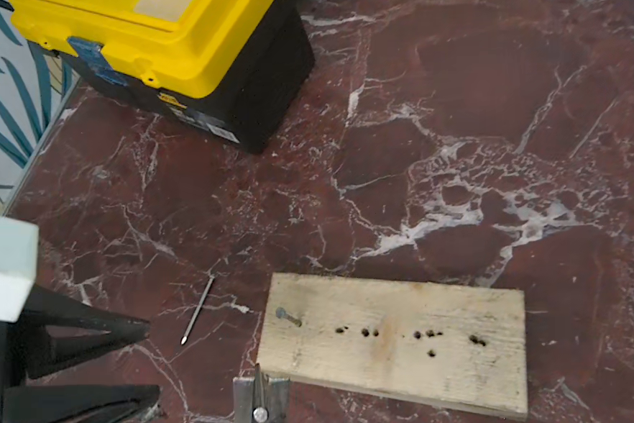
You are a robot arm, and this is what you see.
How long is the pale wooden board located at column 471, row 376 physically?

0.199 m.

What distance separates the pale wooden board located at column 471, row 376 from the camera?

0.341 m.

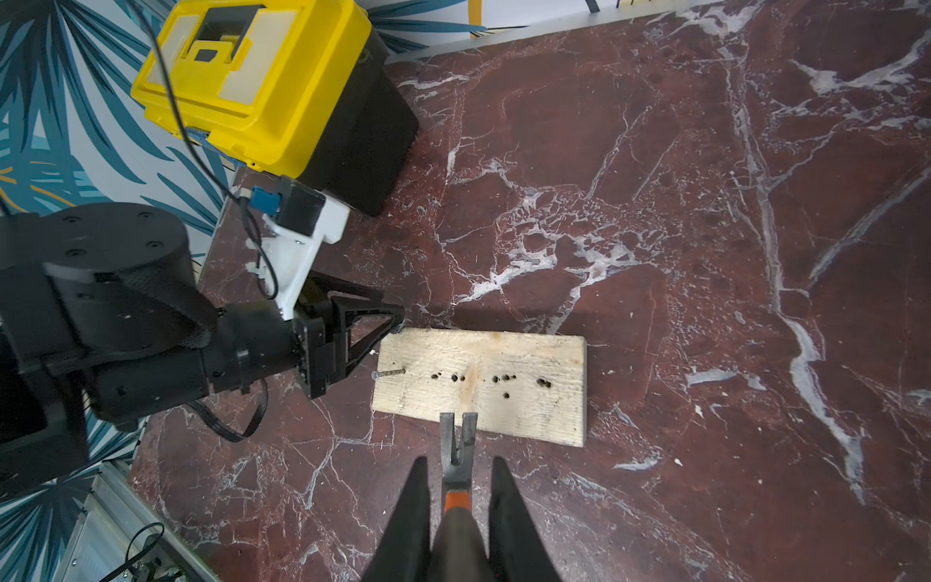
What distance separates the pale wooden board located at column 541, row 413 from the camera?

0.265 m.

